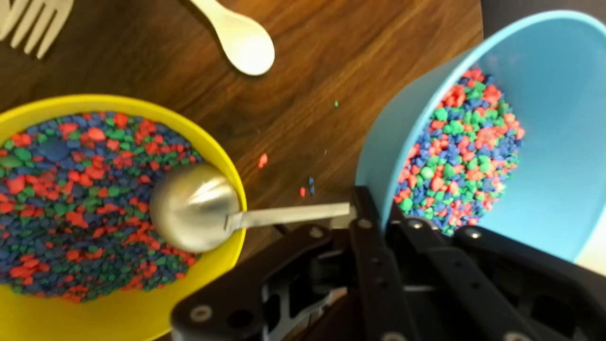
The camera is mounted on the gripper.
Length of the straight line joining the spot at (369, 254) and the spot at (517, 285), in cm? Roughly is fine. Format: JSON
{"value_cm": 5}

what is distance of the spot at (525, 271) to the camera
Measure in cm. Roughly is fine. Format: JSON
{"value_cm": 10}

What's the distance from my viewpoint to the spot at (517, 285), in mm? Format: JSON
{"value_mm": 105}

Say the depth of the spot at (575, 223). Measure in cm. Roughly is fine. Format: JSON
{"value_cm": 21}

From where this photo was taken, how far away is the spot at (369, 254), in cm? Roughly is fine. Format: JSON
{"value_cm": 10}

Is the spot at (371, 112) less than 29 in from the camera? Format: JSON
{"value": true}

